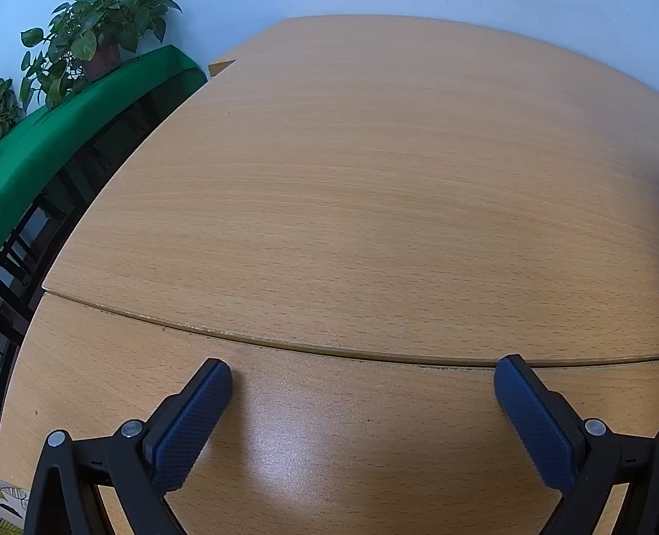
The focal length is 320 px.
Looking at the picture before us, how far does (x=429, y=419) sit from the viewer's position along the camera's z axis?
0.093 metres

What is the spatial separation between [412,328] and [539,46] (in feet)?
2.413

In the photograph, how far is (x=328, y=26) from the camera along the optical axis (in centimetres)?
47.8

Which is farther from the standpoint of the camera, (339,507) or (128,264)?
(128,264)

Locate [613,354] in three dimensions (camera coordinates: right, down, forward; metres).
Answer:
(0.119, 0.038, 0.091)

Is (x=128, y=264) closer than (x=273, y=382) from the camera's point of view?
No

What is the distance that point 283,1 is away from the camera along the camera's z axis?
57.5 cm

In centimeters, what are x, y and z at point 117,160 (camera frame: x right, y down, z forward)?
(-64.1, -31.5, 75.7)

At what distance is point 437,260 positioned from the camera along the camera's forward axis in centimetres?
13.0

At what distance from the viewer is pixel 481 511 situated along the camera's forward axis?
0.231ft

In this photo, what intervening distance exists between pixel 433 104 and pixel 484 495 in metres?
0.257

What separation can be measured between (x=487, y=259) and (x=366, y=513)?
0.112 meters

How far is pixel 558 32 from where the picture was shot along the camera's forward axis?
0.465 meters

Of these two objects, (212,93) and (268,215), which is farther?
(212,93)

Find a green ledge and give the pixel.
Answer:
[52, 157]

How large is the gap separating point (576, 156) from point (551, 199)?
0.079 m

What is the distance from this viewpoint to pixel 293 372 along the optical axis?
10.8 centimetres

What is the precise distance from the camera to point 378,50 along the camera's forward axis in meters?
0.337
